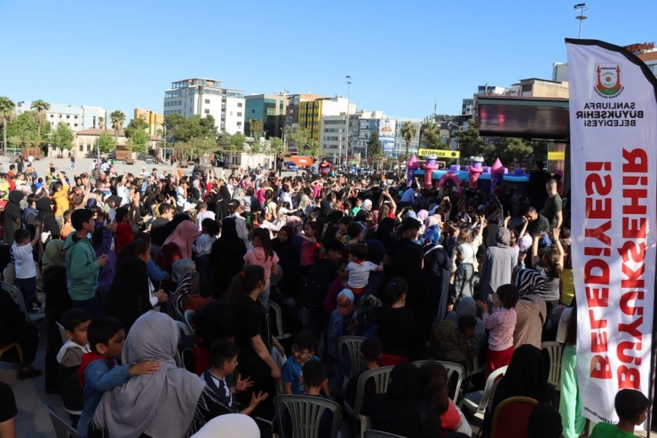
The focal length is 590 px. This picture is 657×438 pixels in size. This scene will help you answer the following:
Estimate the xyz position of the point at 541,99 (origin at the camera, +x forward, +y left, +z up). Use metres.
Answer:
(11.84, -4.26, 2.38)

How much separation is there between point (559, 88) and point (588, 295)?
6016 centimetres

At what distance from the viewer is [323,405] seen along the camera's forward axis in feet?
13.1

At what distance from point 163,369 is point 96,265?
331cm

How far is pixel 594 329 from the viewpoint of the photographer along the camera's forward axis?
392 cm

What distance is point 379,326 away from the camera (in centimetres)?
507

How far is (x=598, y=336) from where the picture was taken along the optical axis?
3918 mm

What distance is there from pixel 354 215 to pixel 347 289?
599 cm

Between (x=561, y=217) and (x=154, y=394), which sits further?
(x=561, y=217)

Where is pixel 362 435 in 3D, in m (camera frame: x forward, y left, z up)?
(4.23, -0.24, -1.55)

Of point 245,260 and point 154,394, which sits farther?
point 245,260

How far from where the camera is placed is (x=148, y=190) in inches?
595

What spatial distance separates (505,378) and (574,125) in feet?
5.73

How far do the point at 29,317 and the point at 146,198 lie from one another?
7218mm

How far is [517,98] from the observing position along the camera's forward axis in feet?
38.8

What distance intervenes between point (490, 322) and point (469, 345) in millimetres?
291

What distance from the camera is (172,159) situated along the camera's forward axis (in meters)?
67.3

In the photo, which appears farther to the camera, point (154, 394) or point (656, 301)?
point (656, 301)

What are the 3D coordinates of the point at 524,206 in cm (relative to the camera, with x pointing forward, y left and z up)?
(1380, -457, 29)

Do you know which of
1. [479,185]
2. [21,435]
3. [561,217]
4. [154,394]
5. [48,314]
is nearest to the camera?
[154,394]

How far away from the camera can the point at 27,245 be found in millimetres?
7352

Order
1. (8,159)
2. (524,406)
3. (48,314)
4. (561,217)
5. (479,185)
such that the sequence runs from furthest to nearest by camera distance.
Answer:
(8,159)
(479,185)
(561,217)
(48,314)
(524,406)

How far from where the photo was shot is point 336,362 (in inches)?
224
